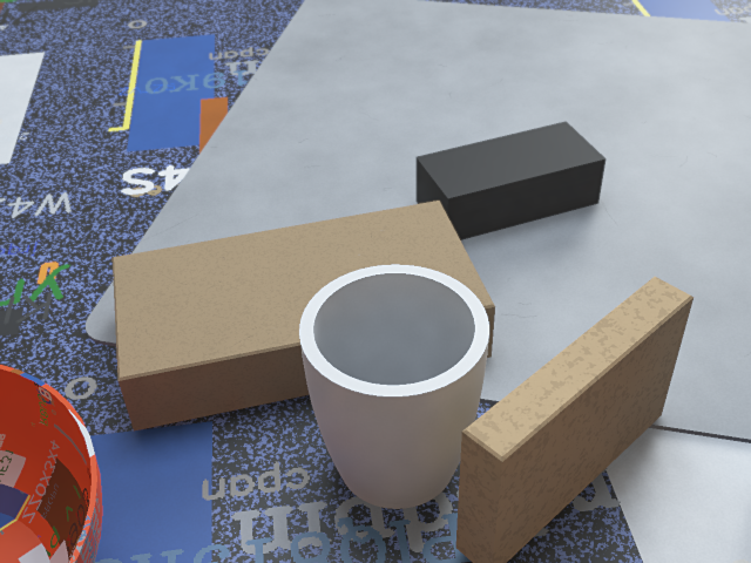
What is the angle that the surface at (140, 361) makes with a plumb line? 90 degrees.
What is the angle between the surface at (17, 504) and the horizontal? 46 degrees.
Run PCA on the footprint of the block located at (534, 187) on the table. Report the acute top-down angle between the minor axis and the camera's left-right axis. 71 degrees.
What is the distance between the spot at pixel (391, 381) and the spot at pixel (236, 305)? 64 millimeters.
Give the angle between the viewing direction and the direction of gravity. 49 degrees.
